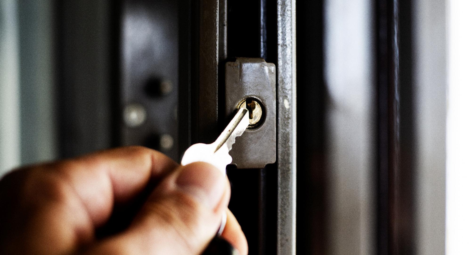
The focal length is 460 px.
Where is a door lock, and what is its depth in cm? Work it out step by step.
Pixel: (259, 107)
Edges: (249, 58), (257, 167)
Span in the image = sqrt((257 - 249)^2 + (167 - 58)^2) = 109 px
Physical span ≈ 6.0 cm
Distance from the camera = focal length * physical span / span in the image = 460 * 6.0 / 109 = 25.3 cm
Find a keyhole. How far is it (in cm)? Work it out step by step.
Pixel: (253, 111)
Edges: (247, 97), (258, 125)
Span in the image = sqrt((258 - 247)^2 + (125 - 97)^2) = 30 px
Physical span ≈ 1.7 cm
Distance from the camera = focal length * physical span / span in the image = 460 * 1.7 / 30 = 26.1 cm
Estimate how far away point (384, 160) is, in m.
0.282
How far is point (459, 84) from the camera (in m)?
0.286
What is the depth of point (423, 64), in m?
0.282
